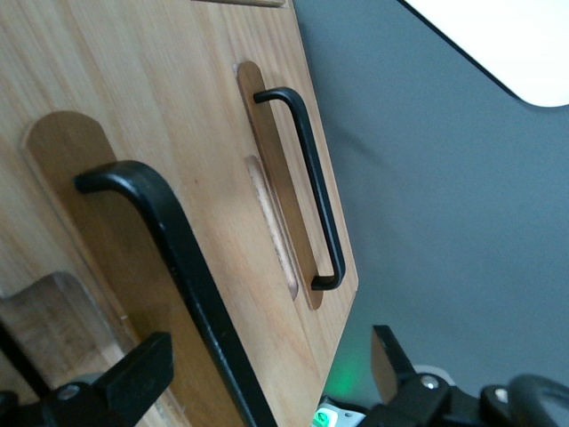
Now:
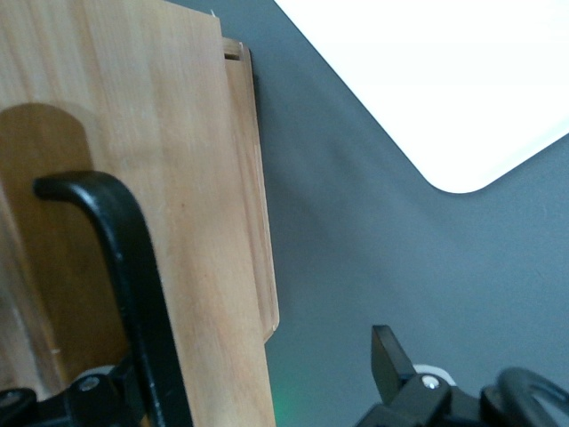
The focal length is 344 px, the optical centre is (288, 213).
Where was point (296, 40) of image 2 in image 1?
out of view
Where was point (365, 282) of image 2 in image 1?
[450, 220]
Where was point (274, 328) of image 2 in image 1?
[355, 285]
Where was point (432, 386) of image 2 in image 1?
on the gripper
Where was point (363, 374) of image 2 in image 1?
[453, 313]
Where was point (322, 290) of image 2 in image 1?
[401, 238]
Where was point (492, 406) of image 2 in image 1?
on the gripper
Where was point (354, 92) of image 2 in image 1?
[424, 17]
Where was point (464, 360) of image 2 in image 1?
[566, 279]
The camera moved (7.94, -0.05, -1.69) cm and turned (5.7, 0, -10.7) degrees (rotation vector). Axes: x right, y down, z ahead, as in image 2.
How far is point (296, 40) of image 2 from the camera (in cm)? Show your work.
Same point in image 1: out of view, so can't triangulate
Depth by eye ≈ 33.1 cm
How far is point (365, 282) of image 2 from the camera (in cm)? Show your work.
Same point in image 1: (450, 220)
Lens distortion: small
Corrected for the turn = (450, 220) rotated by (-5.7, 0, 10.7) degrees = (444, 285)
Disparity in x = 444 − 365 = 79 px
Pixels from centre = 444 − 288 = 156 px
Depth = (focal length × move right − pixels from centre × move ahead) / disparity = (344 × 7.94 − 156 × (-1.69)) / 79 = (2731.36 − (-263.64)) / 79 = 2995 / 79 = 37.9 cm
